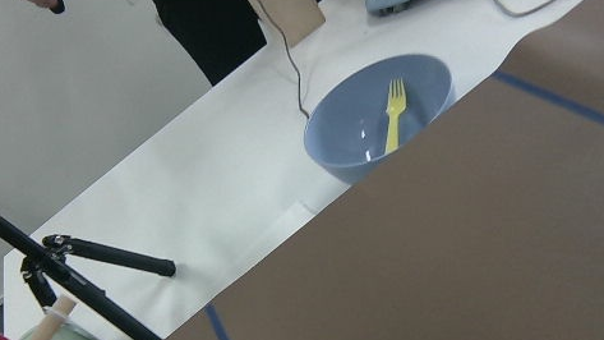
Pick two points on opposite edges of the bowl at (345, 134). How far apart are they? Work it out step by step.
Actual span ≈ 19.0 cm
Edge pixels: (314, 159), (439, 61)
Span in the image = sqrt((439 - 314)^2 + (159 - 61)^2) = 159 px
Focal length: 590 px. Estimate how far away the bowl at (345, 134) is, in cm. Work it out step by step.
Depth = focal length * actual span / span in the image = 590 * 19.0 / 159 = 70.5 cm
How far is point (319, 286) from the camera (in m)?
0.563
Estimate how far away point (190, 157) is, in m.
1.070
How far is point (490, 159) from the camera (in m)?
0.555
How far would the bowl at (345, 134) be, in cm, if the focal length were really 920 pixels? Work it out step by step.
Depth = focal length * actual span / span in the image = 920 * 19.0 / 159 = 109.9 cm
